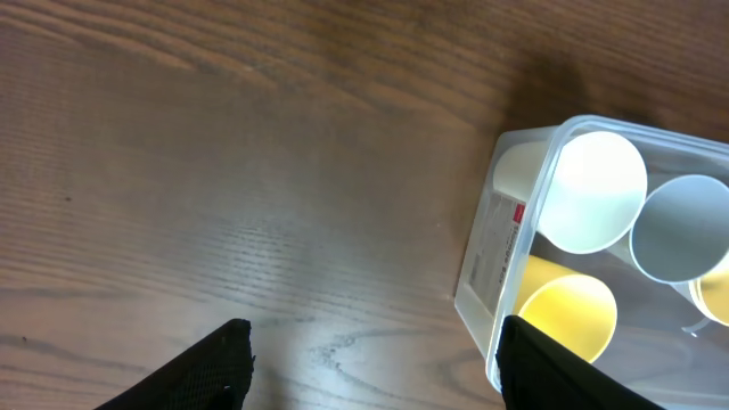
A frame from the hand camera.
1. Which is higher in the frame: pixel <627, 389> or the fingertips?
the fingertips
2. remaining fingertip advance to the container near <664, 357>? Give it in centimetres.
20.4 centimetres
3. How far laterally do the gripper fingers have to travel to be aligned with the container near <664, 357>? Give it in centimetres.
right: 31.1 centimetres
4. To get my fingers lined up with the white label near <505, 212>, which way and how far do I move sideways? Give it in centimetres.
right: 9.7 centimetres
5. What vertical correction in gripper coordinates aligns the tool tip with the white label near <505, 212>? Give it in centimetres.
down: 4.6 centimetres
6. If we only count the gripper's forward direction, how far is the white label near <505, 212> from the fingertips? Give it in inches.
6.3 inches
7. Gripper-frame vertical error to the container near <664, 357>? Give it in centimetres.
down: 23.7 centimetres
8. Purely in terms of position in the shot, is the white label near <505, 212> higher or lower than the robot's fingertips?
higher
